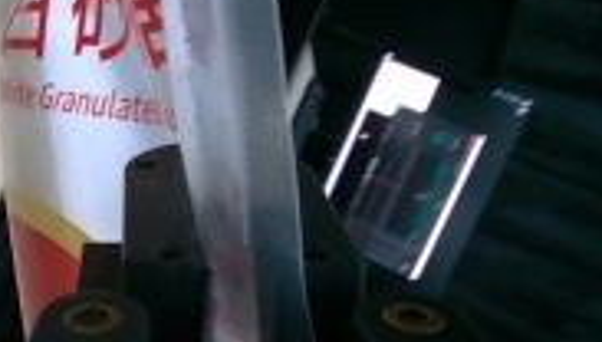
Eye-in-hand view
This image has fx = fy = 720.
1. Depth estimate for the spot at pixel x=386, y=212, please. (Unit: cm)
Approx. 167.4 centimetres.
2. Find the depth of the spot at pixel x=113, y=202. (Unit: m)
Approx. 0.135 metres.
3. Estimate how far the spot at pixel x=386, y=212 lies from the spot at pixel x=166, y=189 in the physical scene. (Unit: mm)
Approx. 1595 millimetres.
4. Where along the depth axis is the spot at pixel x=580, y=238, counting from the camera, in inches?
Approx. 76.5 inches.
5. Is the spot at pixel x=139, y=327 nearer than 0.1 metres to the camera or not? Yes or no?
Yes.
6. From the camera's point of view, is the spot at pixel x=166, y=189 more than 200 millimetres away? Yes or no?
No.
